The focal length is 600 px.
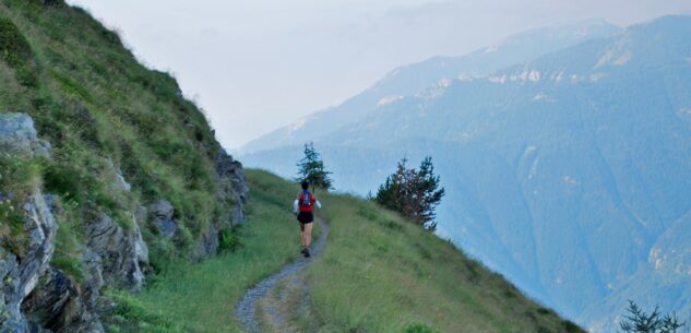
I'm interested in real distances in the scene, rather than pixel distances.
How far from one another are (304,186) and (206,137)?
10.7 meters

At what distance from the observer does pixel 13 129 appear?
31.6 ft

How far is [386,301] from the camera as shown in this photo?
55.5ft

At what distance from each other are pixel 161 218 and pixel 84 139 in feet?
9.52

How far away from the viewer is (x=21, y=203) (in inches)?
305

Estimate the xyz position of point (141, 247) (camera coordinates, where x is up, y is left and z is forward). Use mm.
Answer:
(-1865, 4712, 13898)

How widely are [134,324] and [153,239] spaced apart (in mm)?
5074

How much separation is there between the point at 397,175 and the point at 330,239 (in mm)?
35517

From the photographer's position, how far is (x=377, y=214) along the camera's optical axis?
38312 mm

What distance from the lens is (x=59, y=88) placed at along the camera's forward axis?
1670 cm

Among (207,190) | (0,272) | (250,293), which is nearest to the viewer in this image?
(0,272)

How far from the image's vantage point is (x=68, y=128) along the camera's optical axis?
1405cm

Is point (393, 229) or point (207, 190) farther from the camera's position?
point (393, 229)

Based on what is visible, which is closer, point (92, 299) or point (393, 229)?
point (92, 299)

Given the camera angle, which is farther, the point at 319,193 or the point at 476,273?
the point at 319,193

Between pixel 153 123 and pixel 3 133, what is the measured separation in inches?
548

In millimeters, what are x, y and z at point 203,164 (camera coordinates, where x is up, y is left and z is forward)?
(86, 5594, 23734)

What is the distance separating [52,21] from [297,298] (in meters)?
19.4

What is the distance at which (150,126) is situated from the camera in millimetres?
22688

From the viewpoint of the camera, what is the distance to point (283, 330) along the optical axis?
44.9 ft

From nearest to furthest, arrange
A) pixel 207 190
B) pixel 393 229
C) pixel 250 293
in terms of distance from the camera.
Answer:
pixel 250 293
pixel 207 190
pixel 393 229

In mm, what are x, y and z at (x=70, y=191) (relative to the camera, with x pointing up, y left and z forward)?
(-470, 5154, 11281)

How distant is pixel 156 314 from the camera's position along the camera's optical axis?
1112 cm
